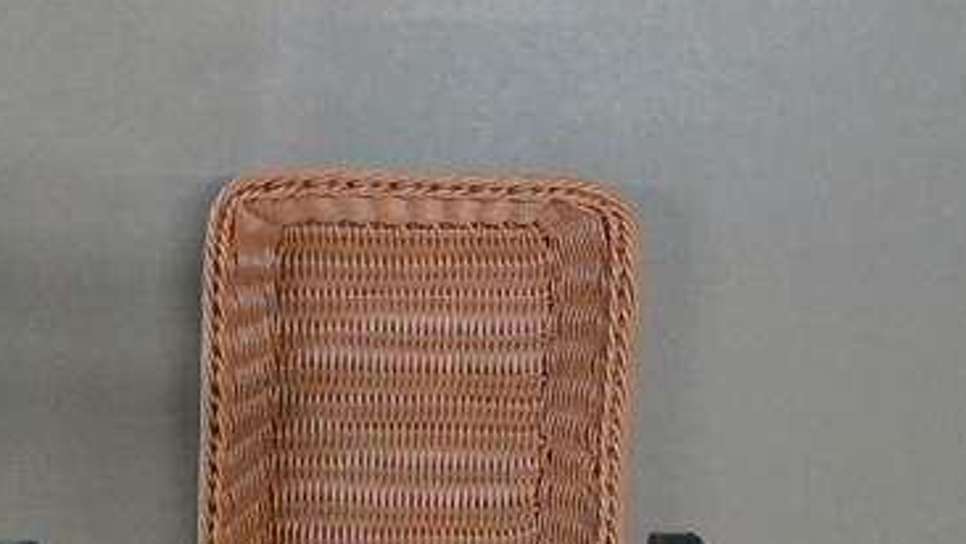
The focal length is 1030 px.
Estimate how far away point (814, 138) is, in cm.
64.5
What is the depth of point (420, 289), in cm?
63.4
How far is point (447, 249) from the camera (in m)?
0.633
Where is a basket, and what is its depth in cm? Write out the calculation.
Location: (418, 336)
Opposite edges: (205, 460), (622, 469)
Apparent size = √((622 − 205)² + (469 − 460)²) = 417 px
Physical size ≈ 23.9 cm
Distance = focal length × physical size ÷ apparent size = 1030 × 23.9 ÷ 417 = 59.0 cm
